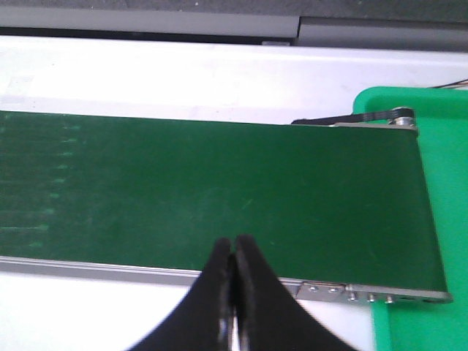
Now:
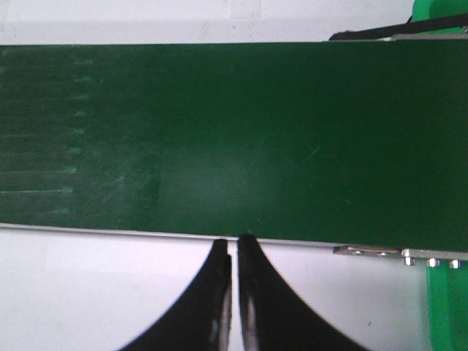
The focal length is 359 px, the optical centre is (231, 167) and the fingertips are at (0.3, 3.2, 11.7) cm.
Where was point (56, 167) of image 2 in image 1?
[36, 208]
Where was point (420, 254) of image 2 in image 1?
[360, 289]
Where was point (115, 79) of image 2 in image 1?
[95, 141]
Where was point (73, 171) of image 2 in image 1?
[50, 212]
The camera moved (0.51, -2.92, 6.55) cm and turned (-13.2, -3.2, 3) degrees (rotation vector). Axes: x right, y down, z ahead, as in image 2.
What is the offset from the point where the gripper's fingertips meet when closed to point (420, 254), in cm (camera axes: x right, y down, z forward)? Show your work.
Same point in image 1: (360, 289)
Lens distortion: small
With the camera's turn undone = (360, 289) rotated by (13.2, 3.2, -3) degrees = (380, 197)
Disparity in y = 197 - 254 = -57 px
Pixels from centre = 197 - 167 = 30 px
Depth = (focal length × move down - pixels from centre × move ahead) / disparity = (359 × (-2.92) - 30 × 6.55) / (-57) = (-1048.28 - 196.5) / (-57) = -1244.78 / (-57) = 21.8 cm
Right of the camera = (x - centre x) × depth / focal length = (420 - 231) × 21.8 / 359 = 11.5 cm
Down from the camera = (y - centre y) × depth / focal length = (254 - 167) × 21.8 / 359 = 5.3 cm
From the fingertips = (right, down, depth) - fingertips = (11.5, 5.3, 21.8) - (0.3, 3.2, 11.7) = (11.2, 2.1, 10.1) cm
Between the fingers? no
